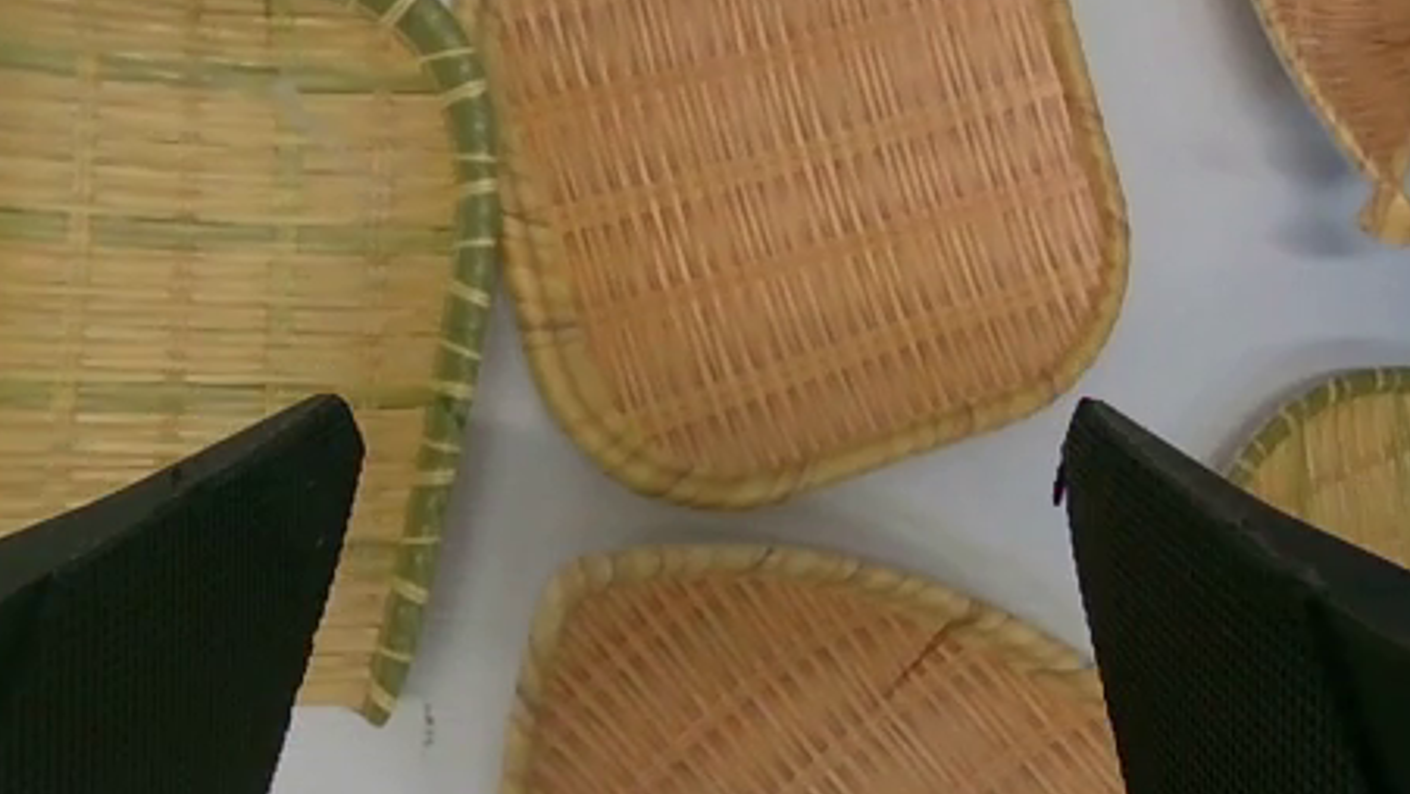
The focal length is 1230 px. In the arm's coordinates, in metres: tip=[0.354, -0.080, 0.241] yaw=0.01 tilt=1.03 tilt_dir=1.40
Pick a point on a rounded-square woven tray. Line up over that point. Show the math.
Rounded-square woven tray: pixel (139, 173)
Where the gripper would land: (521, 425)
Offset right in the picture ~ -0.105 m
Offset up in the picture ~ 0.067 m
Picture right, in the arm's axes = (cos(yaw), sin(yaw)) = (cos(0.01), sin(0.01)) = (1.000, 0.010)
Picture up, in the arm's axes = (-sin(yaw), cos(yaw)) = (-0.010, 1.000)
Move = offset right * picture right + offset up * picture up = -0.105 * (1.000, 0.010) + 0.067 * (-0.010, 1.000) = (-0.106, 0.066) m
New position = tip + move = (0.354, -0.080) + (-0.106, 0.066) = (0.248, -0.014) m
Distance to move = sqrt((-0.106)**2 + 0.066**2) = 0.125 m
Lined up already (within 0.02 m)? 0.125 >= 0.02, so no
